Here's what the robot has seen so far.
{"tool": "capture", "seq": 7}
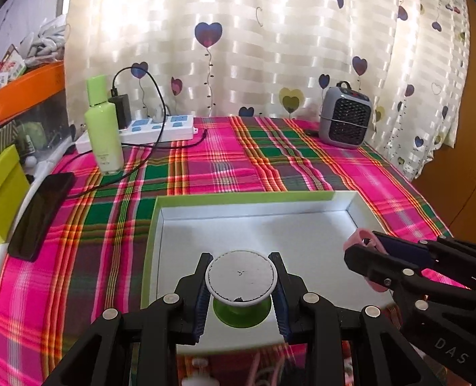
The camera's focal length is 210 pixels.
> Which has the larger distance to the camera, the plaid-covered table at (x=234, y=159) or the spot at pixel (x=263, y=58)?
The spot at pixel (x=263, y=58).
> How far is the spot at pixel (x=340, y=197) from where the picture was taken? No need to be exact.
Close to 24 cm.
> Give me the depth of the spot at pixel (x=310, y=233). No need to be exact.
Roughly 22 cm from the viewpoint.
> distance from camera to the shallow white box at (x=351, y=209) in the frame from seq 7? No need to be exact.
It's 24 cm away.
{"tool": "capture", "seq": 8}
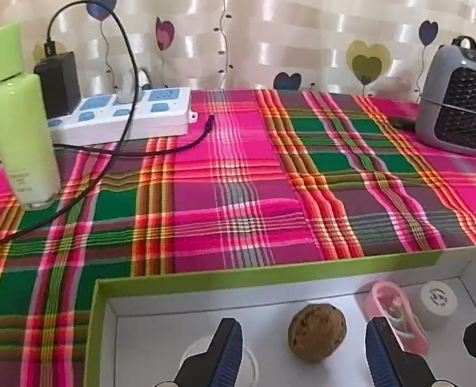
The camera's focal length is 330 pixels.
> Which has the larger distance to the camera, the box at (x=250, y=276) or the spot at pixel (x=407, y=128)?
The spot at pixel (x=407, y=128) is the more distant one.
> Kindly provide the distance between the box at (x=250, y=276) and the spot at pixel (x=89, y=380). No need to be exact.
~10 cm
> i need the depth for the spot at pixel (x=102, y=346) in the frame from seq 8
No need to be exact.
That's 14 cm.
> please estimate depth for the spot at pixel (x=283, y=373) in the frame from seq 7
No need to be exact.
The camera is 10 cm from the spot at pixel (x=283, y=373) in the frame from seq 7.
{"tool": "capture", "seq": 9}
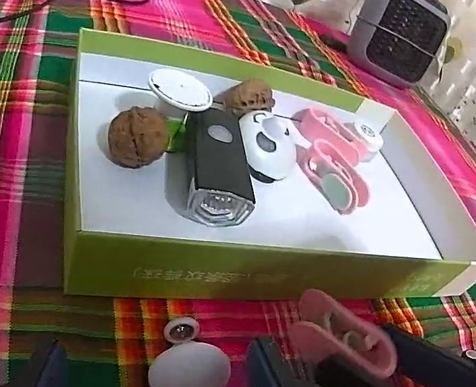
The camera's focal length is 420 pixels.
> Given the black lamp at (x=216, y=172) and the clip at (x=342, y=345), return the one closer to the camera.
The nearer one is the clip.
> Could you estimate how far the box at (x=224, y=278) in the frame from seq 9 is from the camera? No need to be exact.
About 15 cm.
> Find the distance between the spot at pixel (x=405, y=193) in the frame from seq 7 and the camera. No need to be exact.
Close to 31 cm.
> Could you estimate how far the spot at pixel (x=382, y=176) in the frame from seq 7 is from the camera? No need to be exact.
Around 35 cm.
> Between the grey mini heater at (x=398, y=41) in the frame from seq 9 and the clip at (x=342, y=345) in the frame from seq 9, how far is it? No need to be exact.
Around 42 cm, point to point.
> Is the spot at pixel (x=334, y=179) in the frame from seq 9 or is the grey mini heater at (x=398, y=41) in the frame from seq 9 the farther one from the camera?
I think the grey mini heater at (x=398, y=41) in the frame from seq 9.
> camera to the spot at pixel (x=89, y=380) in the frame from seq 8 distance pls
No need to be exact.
Looks like 12 cm.
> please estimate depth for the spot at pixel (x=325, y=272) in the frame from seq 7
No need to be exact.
It's roughly 18 cm from the lens.
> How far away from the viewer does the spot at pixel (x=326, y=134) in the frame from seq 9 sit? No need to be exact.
27 cm, roughly.
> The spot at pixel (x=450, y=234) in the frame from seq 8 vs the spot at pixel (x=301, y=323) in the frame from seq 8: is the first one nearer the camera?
No
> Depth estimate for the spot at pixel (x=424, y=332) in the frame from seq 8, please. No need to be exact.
It's roughly 15 cm from the lens.
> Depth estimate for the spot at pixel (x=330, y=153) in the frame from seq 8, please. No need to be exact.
It's 32 cm away.
